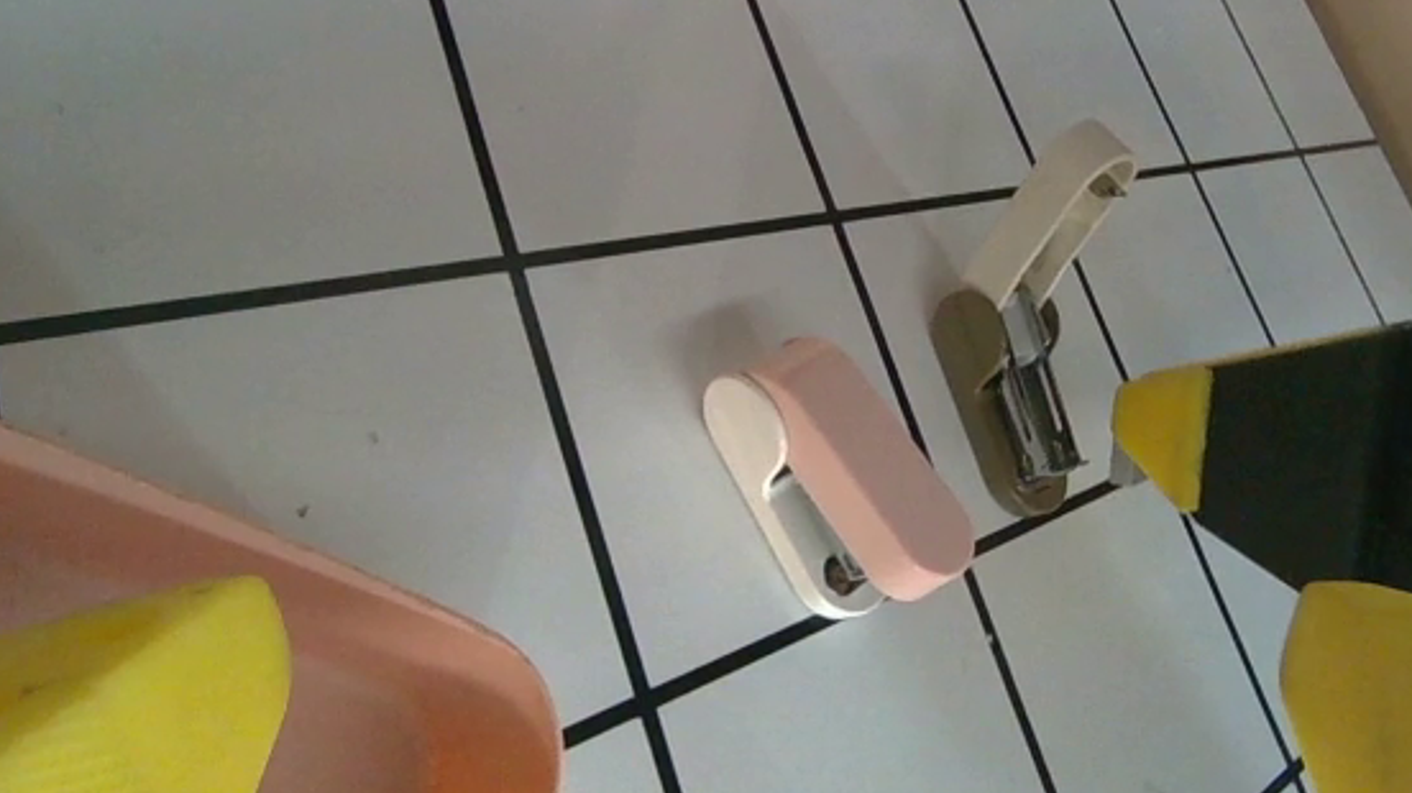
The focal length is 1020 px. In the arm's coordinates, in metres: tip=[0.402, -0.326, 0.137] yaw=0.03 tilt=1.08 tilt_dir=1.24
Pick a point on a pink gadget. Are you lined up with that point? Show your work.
Pink gadget: pixel (835, 474)
Going straight down, the gripper lands at: (434, 715)
Gap right in the image ≈ 0.075 m
Gap up in the image ≈ 0.051 m
Image right, in the arm's axes = (cos(yaw), sin(yaw)) = (cos(0.03), sin(0.03)) = (1.000, 0.030)
Image up, in the arm's axes = (-sin(yaw), cos(yaw)) = (-0.030, 1.000)
Move = gap right × image right + gap up × image up = 0.075 × (1.000, 0.030) + 0.051 × (-0.030, 1.000) = (0.073, 0.053) m
New position = tip + move = (0.402, -0.326) + (0.073, 0.053) = (0.475, -0.273) m
Distance to move = √(0.073² + 0.053²) = 0.090 m
Lined up (within 0.02 m)? 0.090 ≥ 0.02, so no
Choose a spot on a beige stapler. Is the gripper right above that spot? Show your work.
Beige stapler: pixel (1024, 338)
Going straight down, the gripper lands at: (434, 715)
Gap right in the image ≈ 0.147 m
Gap up in the image ≈ 0.105 m
Image right, in the arm's axes = (cos(yaw), sin(yaw)) = (cos(0.03), sin(0.03)) = (1.000, 0.030)
Image up, in the arm's axes = (-sin(yaw), cos(yaw)) = (-0.030, 1.000)
Move = gap right × image right + gap up × image up = 0.147 × (1.000, 0.030) + 0.105 × (-0.030, 1.000) = (0.144, 0.109) m
New position = tip + move = (0.402, -0.326) + (0.144, 0.109) = (0.546, -0.217) m
Distance to move = √(0.144² + 0.109²) = 0.181 m
Lined up (within 0.02 m)? 0.181 ≥ 0.02, so no
